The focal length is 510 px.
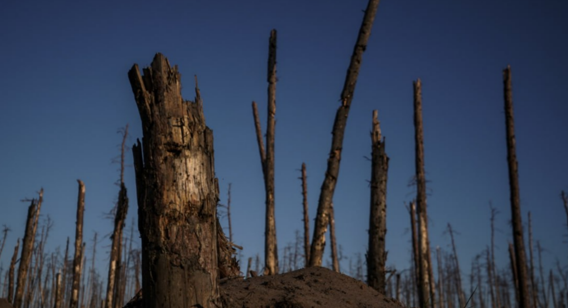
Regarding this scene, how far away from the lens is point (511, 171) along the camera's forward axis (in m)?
15.3

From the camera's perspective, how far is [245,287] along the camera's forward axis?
17.2ft

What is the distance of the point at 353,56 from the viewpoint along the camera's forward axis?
10920mm

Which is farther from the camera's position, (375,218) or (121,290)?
(121,290)

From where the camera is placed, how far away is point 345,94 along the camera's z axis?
10650 mm

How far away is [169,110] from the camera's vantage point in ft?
14.4

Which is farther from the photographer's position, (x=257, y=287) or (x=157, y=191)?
(x=257, y=287)

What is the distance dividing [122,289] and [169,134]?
2856 cm

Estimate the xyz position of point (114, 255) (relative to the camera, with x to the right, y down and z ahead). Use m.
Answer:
(-7.10, 4.23, 21.05)

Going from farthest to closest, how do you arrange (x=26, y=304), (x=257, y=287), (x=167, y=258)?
(x=26, y=304) → (x=257, y=287) → (x=167, y=258)

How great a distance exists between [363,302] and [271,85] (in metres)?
11.8

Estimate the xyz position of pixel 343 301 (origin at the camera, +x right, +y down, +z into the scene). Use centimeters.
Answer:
(63, 154, 533)

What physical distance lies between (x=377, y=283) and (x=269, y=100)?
8.46 meters

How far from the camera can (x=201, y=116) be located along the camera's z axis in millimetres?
4557

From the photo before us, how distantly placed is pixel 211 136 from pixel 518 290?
12.9 meters

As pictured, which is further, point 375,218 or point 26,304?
point 26,304

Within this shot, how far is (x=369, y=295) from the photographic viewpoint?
5.73m

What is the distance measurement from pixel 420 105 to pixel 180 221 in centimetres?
1505

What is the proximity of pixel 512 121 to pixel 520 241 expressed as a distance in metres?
3.52

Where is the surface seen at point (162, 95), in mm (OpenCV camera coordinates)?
(-1067, -512, 4410)

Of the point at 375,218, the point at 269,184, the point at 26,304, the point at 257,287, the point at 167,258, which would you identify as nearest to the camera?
the point at 167,258

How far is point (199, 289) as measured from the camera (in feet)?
13.6

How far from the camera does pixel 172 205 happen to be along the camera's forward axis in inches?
164
